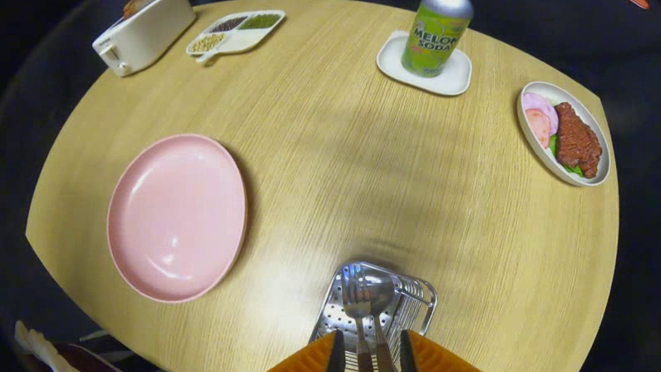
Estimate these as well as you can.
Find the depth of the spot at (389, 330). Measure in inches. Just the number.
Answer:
8.8
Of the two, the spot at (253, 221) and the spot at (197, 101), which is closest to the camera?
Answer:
spot at (253, 221)
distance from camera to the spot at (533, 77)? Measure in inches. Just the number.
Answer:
13.8
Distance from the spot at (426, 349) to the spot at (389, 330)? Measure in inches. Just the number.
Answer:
5.8
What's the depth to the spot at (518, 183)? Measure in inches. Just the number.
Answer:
11.2
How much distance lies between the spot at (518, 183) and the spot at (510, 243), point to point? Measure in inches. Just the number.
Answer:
3.6
